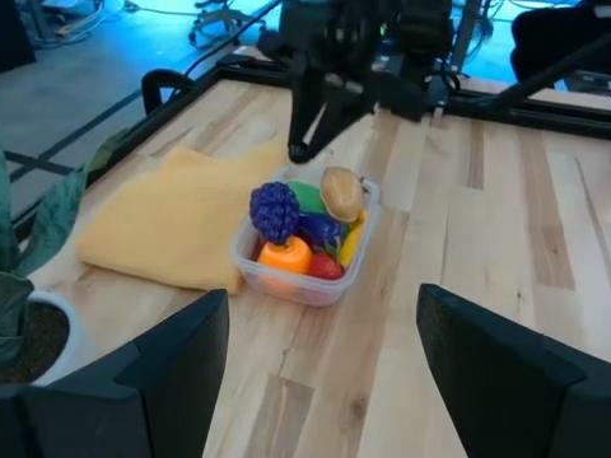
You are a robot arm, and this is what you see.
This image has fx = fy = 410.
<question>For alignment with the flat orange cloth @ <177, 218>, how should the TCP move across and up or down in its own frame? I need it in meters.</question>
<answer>0.128 meters to the left; 0.084 meters down</answer>
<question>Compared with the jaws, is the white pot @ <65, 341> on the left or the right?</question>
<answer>Left</answer>
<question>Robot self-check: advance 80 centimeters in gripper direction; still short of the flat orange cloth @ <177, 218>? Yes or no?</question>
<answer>No</answer>
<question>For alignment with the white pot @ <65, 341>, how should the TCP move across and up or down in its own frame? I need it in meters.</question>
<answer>0.163 meters to the left; 0.114 meters down</answer>
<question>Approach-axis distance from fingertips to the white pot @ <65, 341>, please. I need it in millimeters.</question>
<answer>About 147 millimeters</answer>
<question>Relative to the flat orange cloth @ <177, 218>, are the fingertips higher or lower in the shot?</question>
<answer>Lower</answer>
